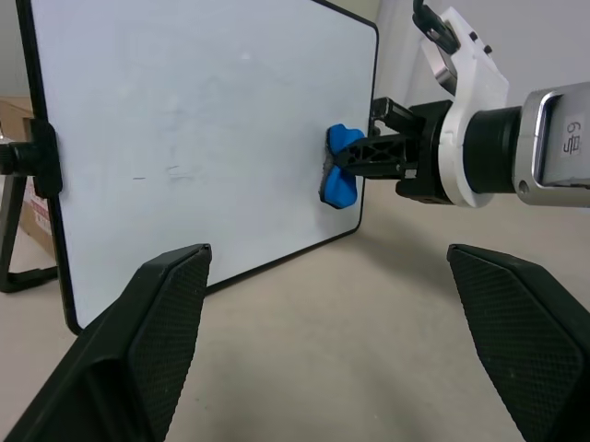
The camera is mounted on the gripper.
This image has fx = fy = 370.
> i need the depth for the whiteboard at (194, 129)
1) 29.7 cm
2) 12.2 cm
3) 19.1 cm
3
> Is the camera closer to the spot at pixel (215, 198) than to the spot at pixel (121, 62)?
1) No
2) Yes
1
> What's the distance to the spot at pixel (178, 39) from the camera position?
1) 17.2 cm
2) 10.6 cm
3) 27.8 cm
1
> Tell me the distance between the camera and the spot at pixel (476, 164).
1) 9.3 cm
2) 40.7 cm
3) 19.4 cm
4) 85.5 cm
3
> The spot at pixel (265, 35) and the spot at pixel (384, 172): which is further from the camera?
1) the spot at pixel (384, 172)
2) the spot at pixel (265, 35)
1
> Distance of the spot at pixel (212, 35) from the lens?
1) 37.0 cm
2) 18.5 cm
3) 9.2 cm
4) 74.2 cm
2
